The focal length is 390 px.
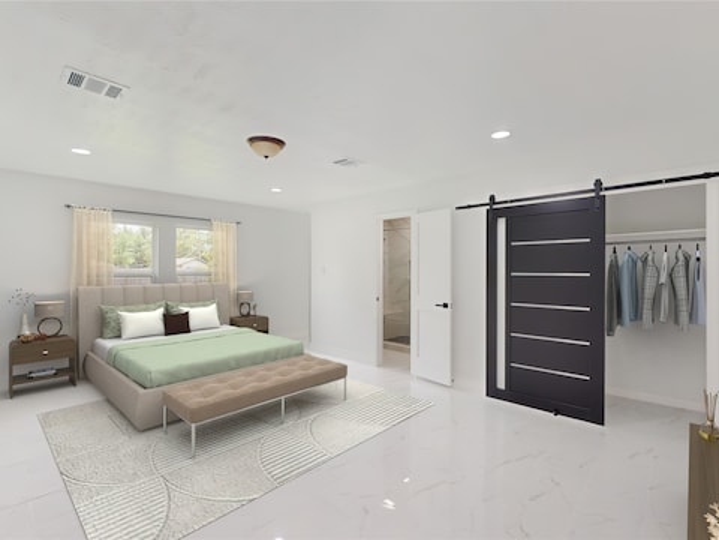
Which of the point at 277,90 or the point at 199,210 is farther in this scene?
the point at 199,210

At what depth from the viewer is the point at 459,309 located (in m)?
4.46

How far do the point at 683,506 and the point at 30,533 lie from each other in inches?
138

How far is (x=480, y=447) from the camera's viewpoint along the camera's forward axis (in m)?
2.97

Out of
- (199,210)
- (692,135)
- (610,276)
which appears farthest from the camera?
(199,210)

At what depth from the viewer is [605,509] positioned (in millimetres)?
2201

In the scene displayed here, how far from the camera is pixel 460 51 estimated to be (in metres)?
1.94

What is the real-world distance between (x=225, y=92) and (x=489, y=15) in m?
1.55

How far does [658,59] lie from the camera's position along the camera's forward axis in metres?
2.02

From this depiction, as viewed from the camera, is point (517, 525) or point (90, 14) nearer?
point (90, 14)

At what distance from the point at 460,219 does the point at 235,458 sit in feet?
10.7

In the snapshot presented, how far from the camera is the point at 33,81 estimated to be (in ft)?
7.36

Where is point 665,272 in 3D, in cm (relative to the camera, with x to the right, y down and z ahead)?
(286, 2, 366)

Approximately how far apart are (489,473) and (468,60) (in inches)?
98.7

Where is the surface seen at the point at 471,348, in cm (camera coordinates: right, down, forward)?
(124, 88, 436)

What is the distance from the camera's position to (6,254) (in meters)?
4.29

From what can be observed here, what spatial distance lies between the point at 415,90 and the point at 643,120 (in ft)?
5.98

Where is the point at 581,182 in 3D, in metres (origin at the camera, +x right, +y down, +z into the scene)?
(2.01, -0.79, 3.54)

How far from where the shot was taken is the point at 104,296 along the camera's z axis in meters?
4.79

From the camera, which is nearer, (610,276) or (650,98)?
(650,98)

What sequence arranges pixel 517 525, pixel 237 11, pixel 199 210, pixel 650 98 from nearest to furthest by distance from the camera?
1. pixel 237 11
2. pixel 517 525
3. pixel 650 98
4. pixel 199 210

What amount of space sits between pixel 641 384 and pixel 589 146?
2.51 m

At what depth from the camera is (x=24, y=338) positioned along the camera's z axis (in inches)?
161
